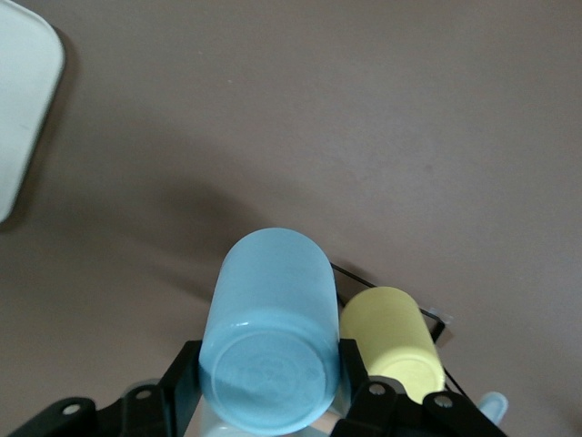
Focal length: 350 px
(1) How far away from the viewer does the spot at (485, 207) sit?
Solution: 39.6 cm or so.
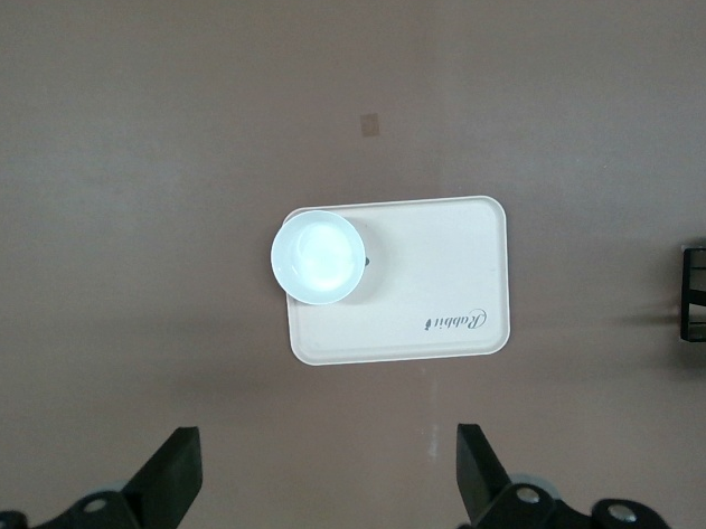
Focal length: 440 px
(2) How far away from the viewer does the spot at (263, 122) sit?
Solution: 59.1 cm or so.
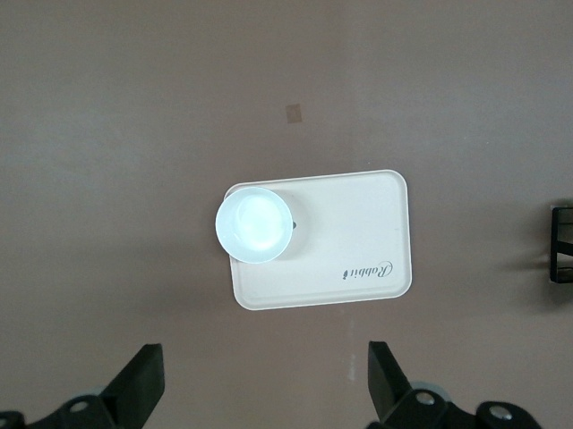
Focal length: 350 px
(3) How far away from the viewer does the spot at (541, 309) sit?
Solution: 60.3 cm or so.
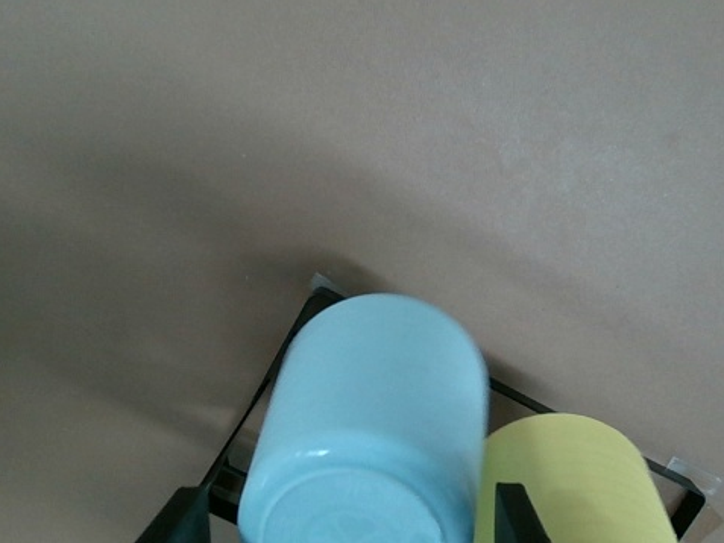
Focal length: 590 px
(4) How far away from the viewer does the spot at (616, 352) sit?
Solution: 29.2 cm or so.
